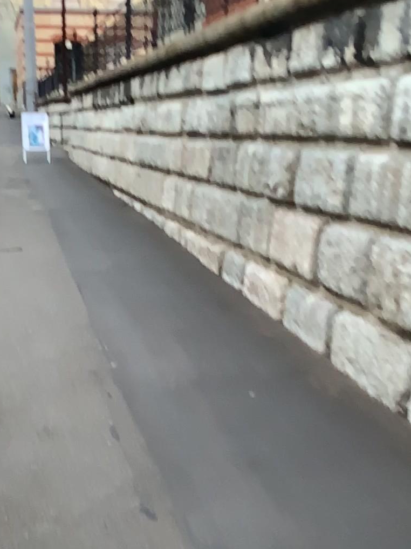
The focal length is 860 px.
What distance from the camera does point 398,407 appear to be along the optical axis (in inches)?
178

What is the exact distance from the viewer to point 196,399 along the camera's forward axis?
15.2 ft

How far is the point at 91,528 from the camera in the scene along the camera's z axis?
3.20 meters

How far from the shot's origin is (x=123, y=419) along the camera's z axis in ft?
14.3

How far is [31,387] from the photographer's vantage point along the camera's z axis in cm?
479

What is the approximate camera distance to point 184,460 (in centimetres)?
386

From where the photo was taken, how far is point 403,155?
479 cm

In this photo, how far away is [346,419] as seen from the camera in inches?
174

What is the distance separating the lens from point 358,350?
5006 mm
